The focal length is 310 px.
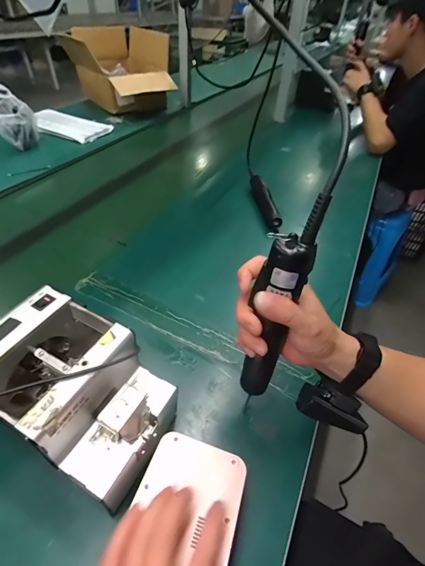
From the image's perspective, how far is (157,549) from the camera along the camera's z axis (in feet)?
0.75

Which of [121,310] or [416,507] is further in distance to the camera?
[416,507]

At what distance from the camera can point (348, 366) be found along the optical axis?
0.32 m

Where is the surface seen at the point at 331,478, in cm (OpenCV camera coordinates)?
(36.0, 59.1, 93.6)

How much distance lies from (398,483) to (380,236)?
92.1 centimetres

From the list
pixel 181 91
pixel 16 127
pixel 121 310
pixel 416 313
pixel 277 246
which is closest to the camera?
pixel 277 246

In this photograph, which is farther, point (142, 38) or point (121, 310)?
point (142, 38)

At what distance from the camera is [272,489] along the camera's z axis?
1.173ft

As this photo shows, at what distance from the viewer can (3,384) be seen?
0.992 ft

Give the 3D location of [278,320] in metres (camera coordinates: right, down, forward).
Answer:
(0.056, 0.032, 0.264)

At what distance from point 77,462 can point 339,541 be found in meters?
0.38

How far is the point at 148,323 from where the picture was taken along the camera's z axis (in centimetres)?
50.4

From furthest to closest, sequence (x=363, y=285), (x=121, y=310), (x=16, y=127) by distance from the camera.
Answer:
(x=363, y=285) > (x=16, y=127) > (x=121, y=310)

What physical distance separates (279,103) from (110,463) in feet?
4.38

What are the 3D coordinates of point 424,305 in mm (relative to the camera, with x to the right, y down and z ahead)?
(1162, 124, 1700)

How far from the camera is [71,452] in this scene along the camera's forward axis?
0.29m

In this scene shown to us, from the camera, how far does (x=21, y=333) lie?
0.31m

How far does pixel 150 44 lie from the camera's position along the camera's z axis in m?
1.27

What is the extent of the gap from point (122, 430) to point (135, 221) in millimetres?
573

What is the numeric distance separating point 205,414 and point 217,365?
0.245 feet

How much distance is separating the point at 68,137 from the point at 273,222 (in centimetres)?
77.6

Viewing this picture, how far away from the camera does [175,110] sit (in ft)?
4.47

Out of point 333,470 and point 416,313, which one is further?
point 416,313
